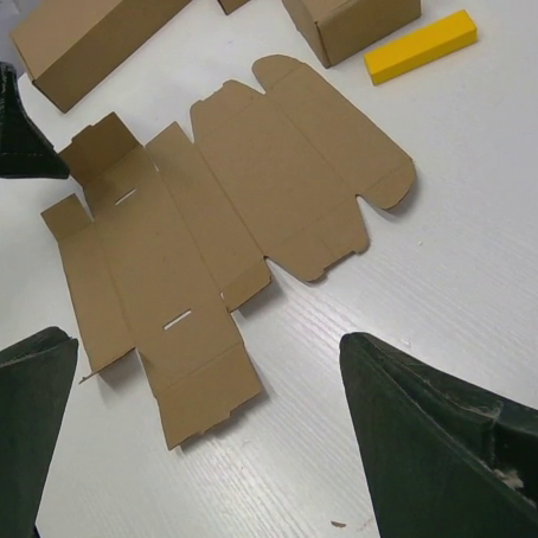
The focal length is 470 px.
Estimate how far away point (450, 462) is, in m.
0.081
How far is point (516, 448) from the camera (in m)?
0.064
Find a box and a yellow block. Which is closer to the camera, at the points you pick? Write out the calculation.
Box: pixel (178, 237), depth ≈ 45.2 cm
Yellow block: pixel (449, 34), depth ≈ 38.8 cm
Compare the depths: 38.8 < 45.2
Closer: yellow block
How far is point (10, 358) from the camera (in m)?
0.111
